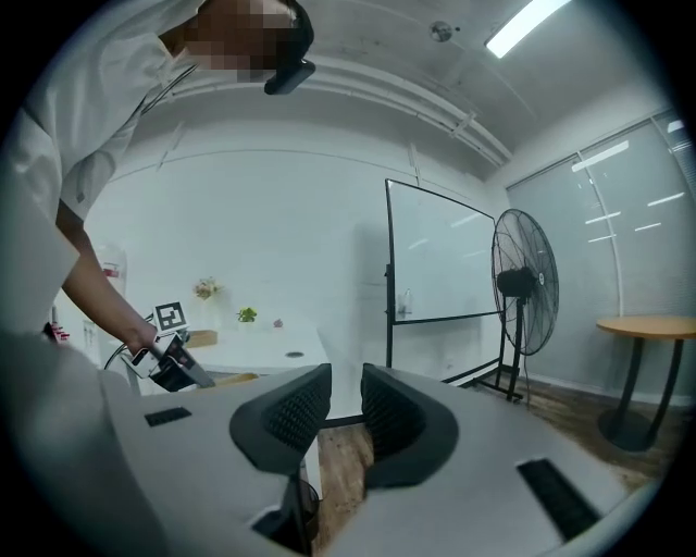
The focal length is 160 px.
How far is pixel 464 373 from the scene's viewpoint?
0.958 metres

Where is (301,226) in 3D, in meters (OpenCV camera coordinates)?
(-0.315, -0.375, 1.093)

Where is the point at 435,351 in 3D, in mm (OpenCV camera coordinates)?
(772, 624, 1254)

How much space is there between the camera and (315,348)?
0.640 metres

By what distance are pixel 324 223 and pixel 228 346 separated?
0.950 metres

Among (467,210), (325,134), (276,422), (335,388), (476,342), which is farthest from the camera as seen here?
(476,342)

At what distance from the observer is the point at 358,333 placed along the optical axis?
1.110 meters

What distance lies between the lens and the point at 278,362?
0.462m

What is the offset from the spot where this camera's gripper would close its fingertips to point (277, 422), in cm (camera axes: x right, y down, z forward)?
(-2.2, 0.7, -5.3)

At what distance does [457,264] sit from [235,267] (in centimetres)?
151.2

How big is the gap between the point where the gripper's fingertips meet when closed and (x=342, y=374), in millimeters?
1118

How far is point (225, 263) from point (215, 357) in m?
0.722

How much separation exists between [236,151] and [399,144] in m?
1.648

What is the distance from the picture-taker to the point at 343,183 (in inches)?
47.79

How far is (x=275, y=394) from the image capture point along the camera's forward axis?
6.2 centimetres

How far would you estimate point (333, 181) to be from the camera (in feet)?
3.919

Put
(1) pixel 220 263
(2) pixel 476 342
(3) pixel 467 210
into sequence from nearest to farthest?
(1) pixel 220 263 < (3) pixel 467 210 < (2) pixel 476 342

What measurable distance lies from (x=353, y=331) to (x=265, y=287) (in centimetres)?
65.8

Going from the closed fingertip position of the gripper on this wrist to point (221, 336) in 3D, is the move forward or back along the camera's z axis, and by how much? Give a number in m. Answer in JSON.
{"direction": "forward", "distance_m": 0.574}

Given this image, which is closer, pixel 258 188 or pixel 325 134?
pixel 258 188

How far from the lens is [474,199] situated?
1.664 m

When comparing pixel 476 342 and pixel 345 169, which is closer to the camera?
pixel 345 169

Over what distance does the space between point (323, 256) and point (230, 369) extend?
0.861 metres

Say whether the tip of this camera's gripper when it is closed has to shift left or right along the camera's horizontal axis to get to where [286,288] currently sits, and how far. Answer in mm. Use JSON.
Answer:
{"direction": "left", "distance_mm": 384}

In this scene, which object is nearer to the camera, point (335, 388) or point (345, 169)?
point (335, 388)

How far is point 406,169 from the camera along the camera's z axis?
55.62 inches

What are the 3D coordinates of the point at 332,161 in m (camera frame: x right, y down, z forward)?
(-0.124, -1.018, 1.217)
